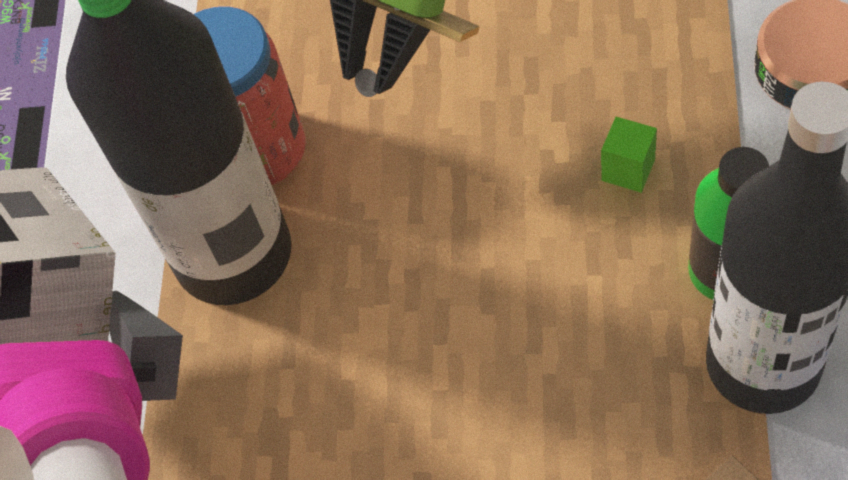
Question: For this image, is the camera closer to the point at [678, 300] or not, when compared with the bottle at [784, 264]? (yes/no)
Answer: no

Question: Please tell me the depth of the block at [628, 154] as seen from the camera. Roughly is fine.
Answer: The scene depth at the block at [628, 154] is 986mm.

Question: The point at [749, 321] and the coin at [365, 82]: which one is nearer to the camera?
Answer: Between the point at [749, 321] and the coin at [365, 82], the lens is nearest to the point at [749, 321].

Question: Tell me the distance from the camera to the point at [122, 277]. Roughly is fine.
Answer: The point at [122, 277] is at a depth of 1037mm.

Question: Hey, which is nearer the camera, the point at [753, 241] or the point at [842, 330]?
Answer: Measured from the camera, the closer of the point at [753, 241] and the point at [842, 330] is the point at [753, 241].

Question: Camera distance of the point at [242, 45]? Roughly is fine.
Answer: The point at [242, 45] lies at roughly 956mm from the camera.

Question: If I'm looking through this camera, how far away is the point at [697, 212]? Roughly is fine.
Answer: The range from the camera to the point at [697, 212] is 903mm.

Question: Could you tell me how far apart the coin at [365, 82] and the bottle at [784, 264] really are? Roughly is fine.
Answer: The direct distance between the coin at [365, 82] and the bottle at [784, 264] works out to 332mm.

